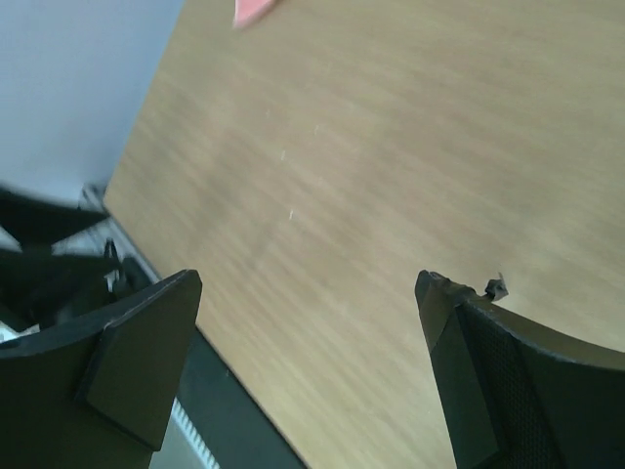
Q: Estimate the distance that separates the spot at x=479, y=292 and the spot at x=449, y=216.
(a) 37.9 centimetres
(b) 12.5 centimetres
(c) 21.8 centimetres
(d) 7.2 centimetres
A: d
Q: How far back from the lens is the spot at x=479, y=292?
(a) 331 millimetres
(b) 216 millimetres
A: a
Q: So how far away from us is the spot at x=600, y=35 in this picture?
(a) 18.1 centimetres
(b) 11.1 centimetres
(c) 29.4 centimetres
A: c
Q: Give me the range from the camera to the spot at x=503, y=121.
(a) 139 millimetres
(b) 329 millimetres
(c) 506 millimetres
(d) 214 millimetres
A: b
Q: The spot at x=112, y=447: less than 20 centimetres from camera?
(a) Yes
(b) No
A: a
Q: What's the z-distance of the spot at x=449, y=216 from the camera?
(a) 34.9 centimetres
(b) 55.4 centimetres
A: a
